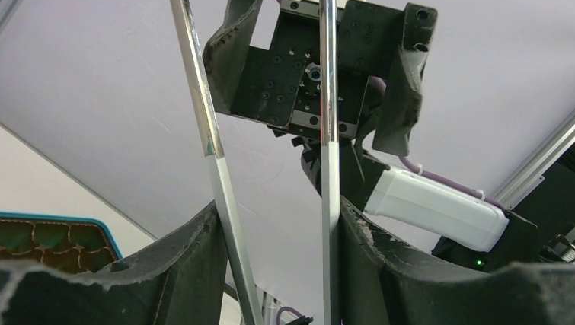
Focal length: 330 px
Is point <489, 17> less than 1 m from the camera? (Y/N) Y
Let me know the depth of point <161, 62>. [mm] 651 mm
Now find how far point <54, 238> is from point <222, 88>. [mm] 378 mm
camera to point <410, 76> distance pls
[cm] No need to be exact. 16 cm
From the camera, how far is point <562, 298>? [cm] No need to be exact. 3 cm
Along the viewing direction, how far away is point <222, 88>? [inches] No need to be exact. 7 in
